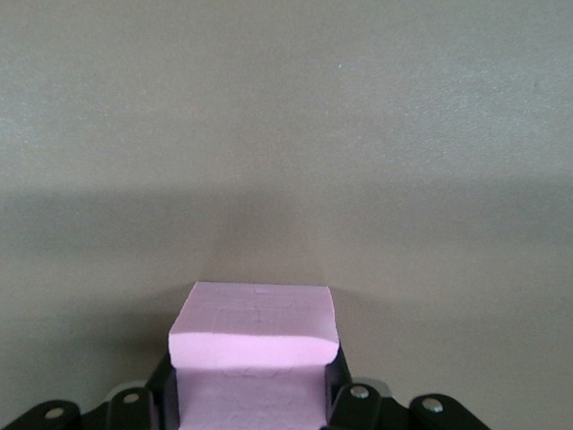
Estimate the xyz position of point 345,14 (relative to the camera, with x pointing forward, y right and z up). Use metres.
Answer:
(0.173, 0.026, 0.088)

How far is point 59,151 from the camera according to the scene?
17.8 centimetres

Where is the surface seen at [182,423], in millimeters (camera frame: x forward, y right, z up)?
(129, -34, -69)

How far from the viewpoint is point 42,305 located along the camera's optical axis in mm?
187

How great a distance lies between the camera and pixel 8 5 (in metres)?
0.170

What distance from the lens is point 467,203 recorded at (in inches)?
7.24

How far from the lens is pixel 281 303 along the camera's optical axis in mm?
155

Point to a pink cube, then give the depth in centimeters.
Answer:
[254,326], 13.2 centimeters

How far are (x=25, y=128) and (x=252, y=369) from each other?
149 mm

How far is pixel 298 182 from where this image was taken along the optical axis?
181 millimetres

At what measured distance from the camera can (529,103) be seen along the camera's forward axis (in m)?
0.179

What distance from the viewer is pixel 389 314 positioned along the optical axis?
0.623 ft

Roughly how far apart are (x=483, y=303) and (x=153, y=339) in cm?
16.0

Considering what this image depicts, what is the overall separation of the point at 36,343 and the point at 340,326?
14.8 centimetres

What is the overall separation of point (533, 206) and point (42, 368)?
0.814ft
